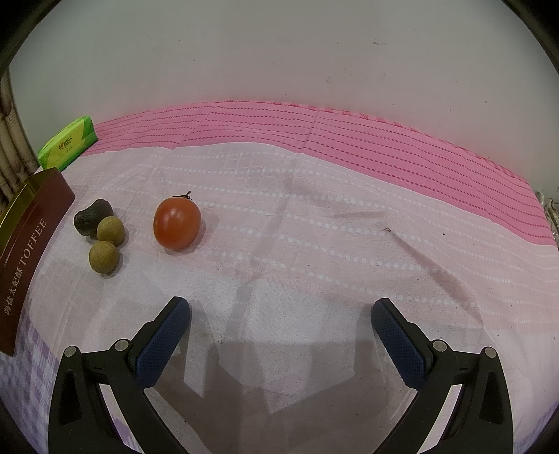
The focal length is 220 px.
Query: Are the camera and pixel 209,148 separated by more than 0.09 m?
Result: Yes
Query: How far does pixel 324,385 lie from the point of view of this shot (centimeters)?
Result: 8.6 cm
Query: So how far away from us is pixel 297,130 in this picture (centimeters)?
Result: 22.7 cm
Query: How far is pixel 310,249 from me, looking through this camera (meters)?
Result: 0.131 m
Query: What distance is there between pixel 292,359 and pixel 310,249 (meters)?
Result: 0.065 m
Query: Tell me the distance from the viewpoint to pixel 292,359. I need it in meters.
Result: 0.093 m
